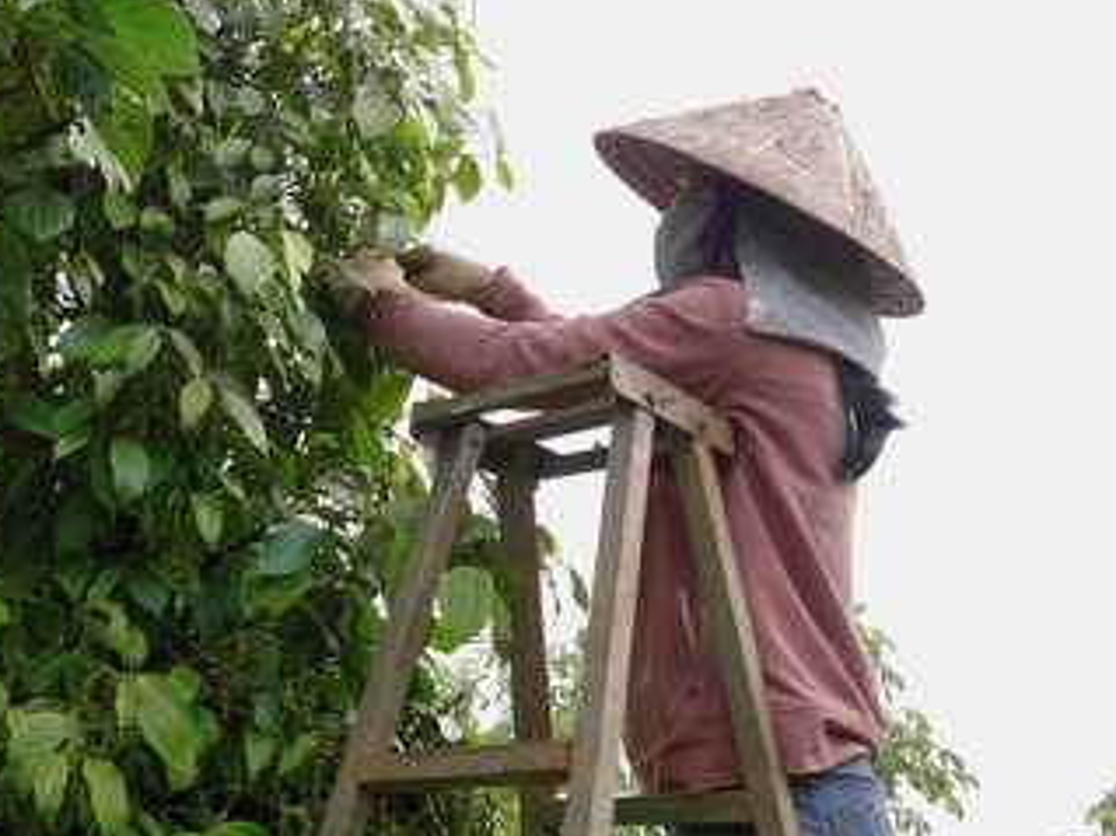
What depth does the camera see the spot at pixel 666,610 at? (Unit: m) 2.76
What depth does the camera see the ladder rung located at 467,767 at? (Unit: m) 2.54
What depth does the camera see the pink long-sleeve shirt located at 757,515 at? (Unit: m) 2.73
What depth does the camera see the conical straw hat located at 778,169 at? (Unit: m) 2.75
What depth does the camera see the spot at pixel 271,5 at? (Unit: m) 2.89
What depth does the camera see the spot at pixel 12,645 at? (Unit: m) 2.62
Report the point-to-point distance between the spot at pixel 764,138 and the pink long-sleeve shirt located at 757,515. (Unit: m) 0.44
